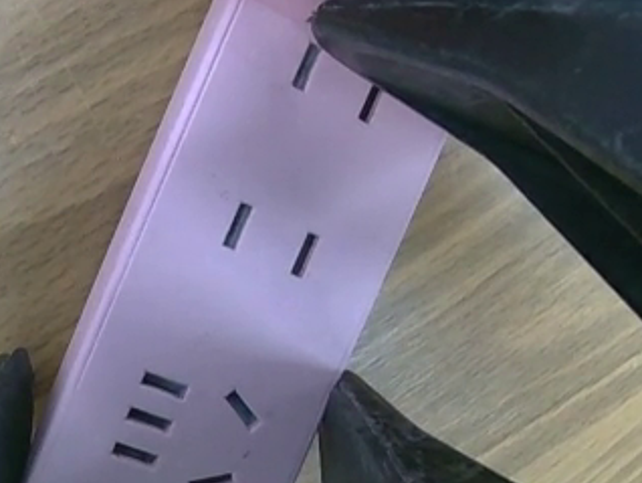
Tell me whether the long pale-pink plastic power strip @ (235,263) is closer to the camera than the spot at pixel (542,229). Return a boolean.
True
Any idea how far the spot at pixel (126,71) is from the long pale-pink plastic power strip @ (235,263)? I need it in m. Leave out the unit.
0.042
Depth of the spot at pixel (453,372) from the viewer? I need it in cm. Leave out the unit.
18.0
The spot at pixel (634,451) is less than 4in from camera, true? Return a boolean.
False
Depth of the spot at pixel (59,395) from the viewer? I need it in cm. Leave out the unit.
13.2
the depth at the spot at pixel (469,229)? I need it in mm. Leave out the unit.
175
